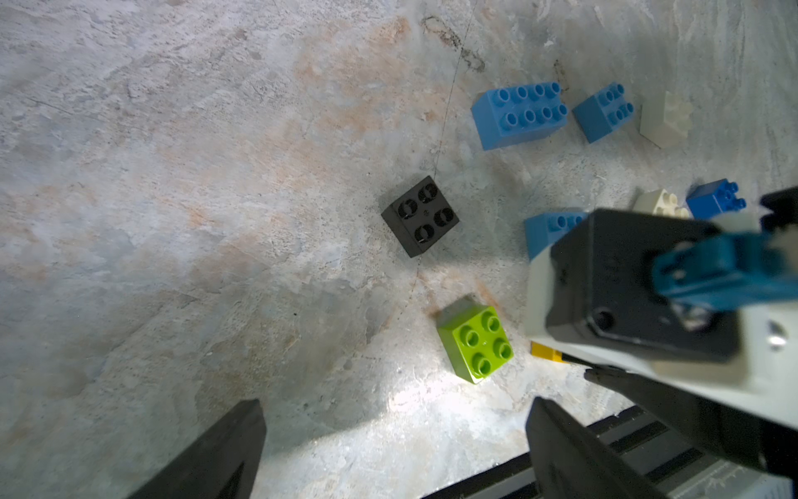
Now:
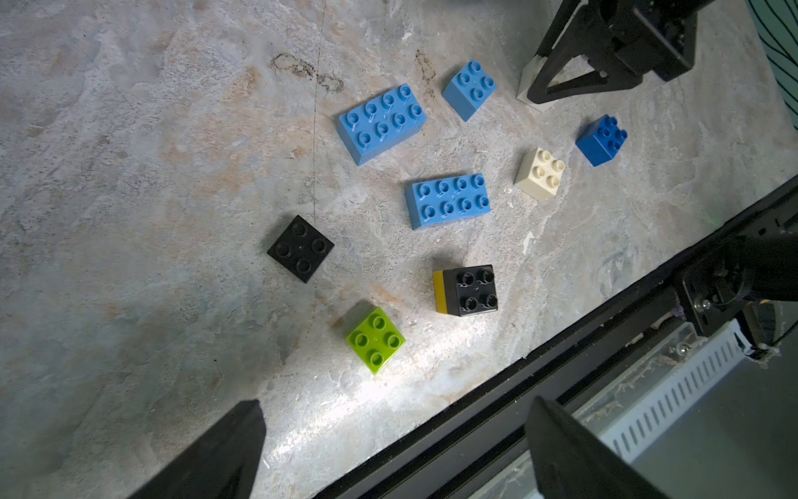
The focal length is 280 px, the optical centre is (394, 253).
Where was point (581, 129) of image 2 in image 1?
[692, 188]
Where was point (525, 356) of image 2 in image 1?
[617, 413]
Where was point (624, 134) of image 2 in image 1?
[743, 203]
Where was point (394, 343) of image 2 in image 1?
[504, 353]
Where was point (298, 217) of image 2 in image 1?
[429, 179]
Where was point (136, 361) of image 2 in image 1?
[207, 287]
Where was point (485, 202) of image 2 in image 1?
hidden
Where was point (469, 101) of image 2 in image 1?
[607, 121]
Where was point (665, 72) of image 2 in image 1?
moved
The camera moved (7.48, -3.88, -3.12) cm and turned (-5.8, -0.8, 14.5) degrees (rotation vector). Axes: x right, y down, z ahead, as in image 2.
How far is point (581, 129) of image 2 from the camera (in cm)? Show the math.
Match in image 1: (692, 188)
Lens distortion: small
With the camera's turn undone = (692, 188) rotated by (5.8, 0.8, -14.5) degrees = (683, 78)
Parallax in x = 683 - 581 = 102 px
Pixels from centre = 683 - 394 = 289 px
Depth = (focal length * move right - pixels from centre * move ahead) / parallax = (280 * 7.48 - 289 * (-3.12)) / 102 = (2094.4 - (-901.68)) / 102 = 2996.08 / 102 = 29.4 cm
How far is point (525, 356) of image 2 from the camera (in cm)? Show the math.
Match in image 1: (617, 413)
Lens distortion: small, but non-square pixels can throw off triangulation
Depth by eye ~ 24.6 cm
